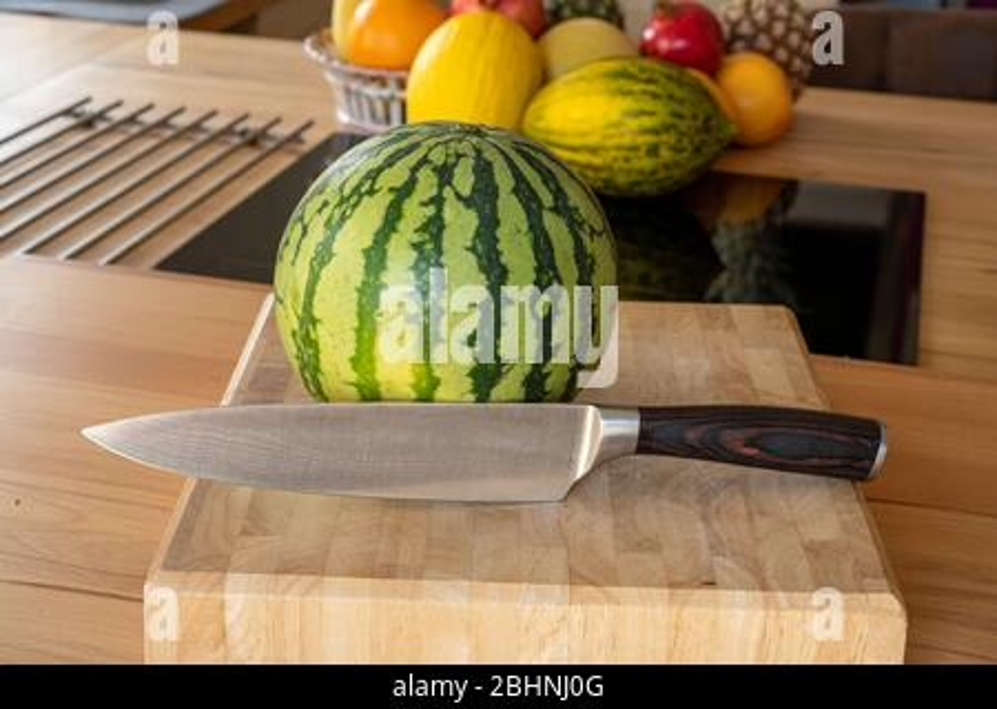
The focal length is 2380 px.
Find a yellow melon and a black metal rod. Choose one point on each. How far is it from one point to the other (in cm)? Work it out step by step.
Yellow melon: at (475, 72), depth ≈ 161.1 cm
Black metal rod: at (127, 191), depth ≈ 160.7 cm
Difference in the image plane ≈ 24.8 cm
Depth difference = 161.1 - 160.7 = 0.4 cm
Distance = sqrt(difference in the image plane^2 + depth difference^2) = sqrt(24.8^2 + 0.4^2) = 24.8 cm
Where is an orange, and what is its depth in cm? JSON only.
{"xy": [756, 96], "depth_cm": 176.0}
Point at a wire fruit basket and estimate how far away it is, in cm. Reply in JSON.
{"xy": [360, 89], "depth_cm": 174.1}
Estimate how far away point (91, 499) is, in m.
1.227
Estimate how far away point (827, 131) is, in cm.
185.9
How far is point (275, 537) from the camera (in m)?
1.136
